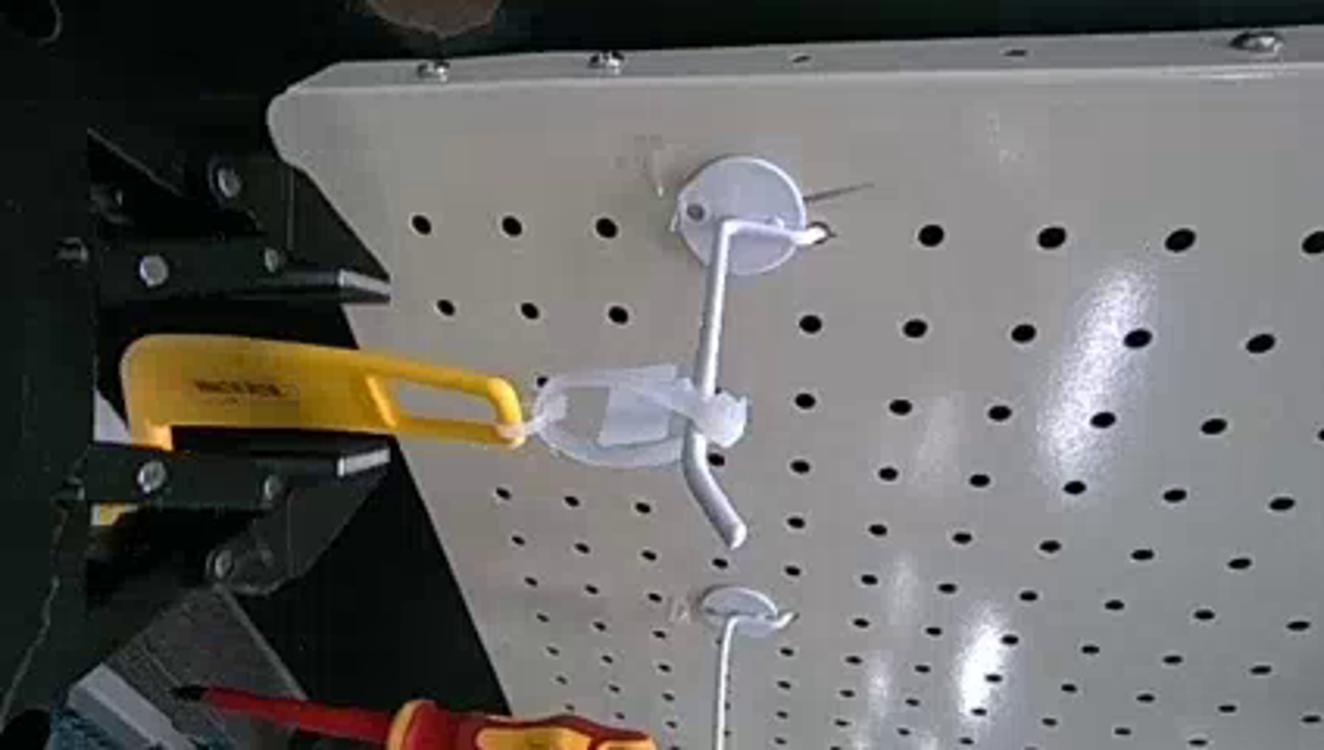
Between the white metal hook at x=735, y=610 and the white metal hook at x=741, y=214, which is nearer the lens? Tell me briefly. Looks like the white metal hook at x=741, y=214.
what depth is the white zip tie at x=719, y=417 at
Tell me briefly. Estimated at 115 mm.
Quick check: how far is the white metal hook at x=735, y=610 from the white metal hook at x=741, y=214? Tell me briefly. Just about 179 mm.
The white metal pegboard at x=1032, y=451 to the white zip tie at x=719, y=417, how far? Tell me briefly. Around 143 mm, point to point.
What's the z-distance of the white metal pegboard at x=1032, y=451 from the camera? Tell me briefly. The white metal pegboard at x=1032, y=451 sits about 210 mm away.
